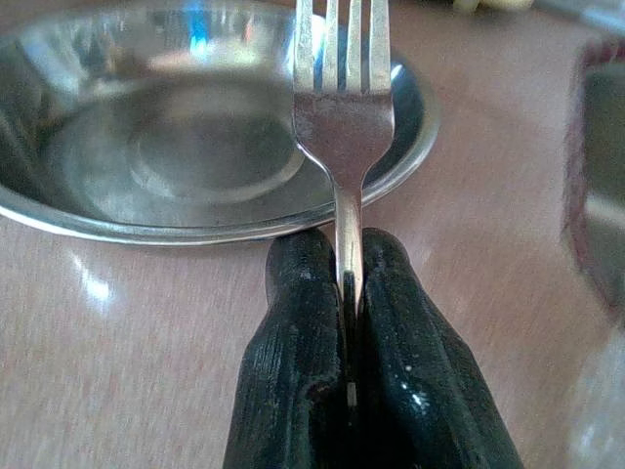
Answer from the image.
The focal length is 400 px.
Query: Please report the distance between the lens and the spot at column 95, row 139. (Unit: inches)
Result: Roughly 7.0in.
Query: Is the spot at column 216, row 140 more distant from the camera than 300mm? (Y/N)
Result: N
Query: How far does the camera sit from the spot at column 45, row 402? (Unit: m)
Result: Approximately 0.106m.
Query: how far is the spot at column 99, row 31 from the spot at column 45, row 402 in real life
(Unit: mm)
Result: It comes to 161mm.
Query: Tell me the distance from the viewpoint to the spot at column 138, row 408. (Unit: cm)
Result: It's about 10.8cm away.
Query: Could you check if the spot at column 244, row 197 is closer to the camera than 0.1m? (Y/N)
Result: N
